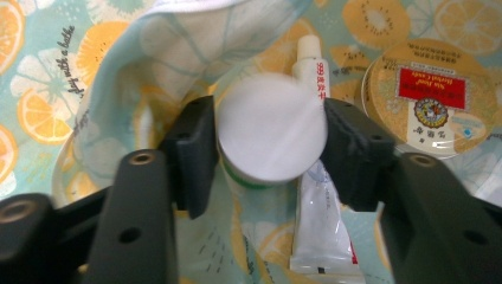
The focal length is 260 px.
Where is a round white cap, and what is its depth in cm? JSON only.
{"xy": [270, 116], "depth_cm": 8.1}
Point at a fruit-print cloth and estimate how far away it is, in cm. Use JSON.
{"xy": [69, 26], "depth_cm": 14.6}
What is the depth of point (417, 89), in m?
0.14
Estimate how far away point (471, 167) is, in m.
0.15
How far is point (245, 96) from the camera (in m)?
0.08
